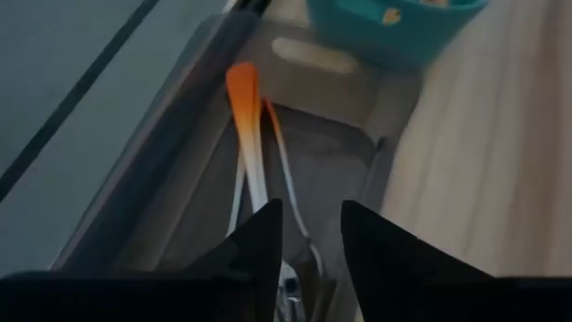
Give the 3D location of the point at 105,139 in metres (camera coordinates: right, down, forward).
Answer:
(-0.146, -0.017, 0.249)

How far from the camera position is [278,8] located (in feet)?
0.970

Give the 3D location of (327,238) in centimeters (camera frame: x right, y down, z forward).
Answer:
(2.8, 5.3, 21.0)

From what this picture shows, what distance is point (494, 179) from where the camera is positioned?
0.221 m

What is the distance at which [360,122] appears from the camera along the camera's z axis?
0.803ft

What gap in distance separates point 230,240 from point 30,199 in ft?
0.795

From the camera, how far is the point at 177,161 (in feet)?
0.775

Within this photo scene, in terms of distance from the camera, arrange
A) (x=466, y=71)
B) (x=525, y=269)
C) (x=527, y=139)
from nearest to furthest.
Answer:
(x=525, y=269)
(x=527, y=139)
(x=466, y=71)

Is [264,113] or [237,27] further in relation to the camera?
[237,27]

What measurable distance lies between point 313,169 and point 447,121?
4.50 inches

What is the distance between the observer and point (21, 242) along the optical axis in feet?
0.722

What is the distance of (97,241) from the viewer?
0.204 meters

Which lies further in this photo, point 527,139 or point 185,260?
point 527,139

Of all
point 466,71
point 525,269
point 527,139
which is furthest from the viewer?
point 466,71

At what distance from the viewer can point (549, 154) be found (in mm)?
226

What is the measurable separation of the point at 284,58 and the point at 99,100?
165mm

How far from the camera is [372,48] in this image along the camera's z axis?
25.5 centimetres

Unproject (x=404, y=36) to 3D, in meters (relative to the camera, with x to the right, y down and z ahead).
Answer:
(0.089, -0.093, 0.228)

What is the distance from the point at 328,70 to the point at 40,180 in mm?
248

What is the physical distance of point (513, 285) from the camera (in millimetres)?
36

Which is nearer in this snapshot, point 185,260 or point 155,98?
point 185,260

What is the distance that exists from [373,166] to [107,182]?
20.0 centimetres

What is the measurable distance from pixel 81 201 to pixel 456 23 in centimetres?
29.9
